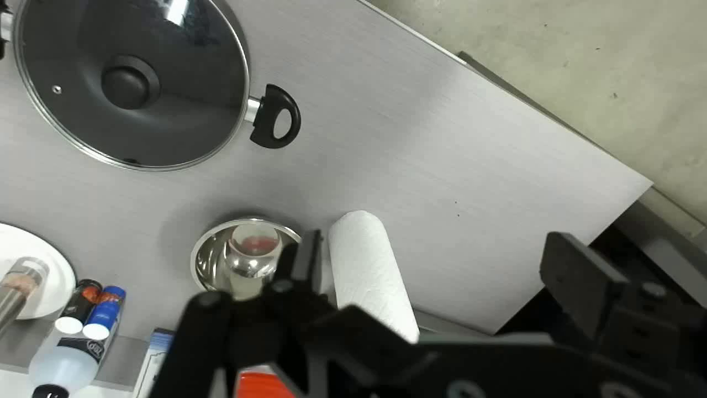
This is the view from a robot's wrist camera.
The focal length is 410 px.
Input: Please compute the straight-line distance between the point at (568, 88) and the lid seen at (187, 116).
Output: 112.4cm
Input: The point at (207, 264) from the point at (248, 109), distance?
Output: 26.2cm
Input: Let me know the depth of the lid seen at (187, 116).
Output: 50.0cm
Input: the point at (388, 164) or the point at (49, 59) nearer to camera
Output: the point at (49, 59)
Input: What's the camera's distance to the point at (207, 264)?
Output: 61.9cm
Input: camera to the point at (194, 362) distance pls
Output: 8.6cm
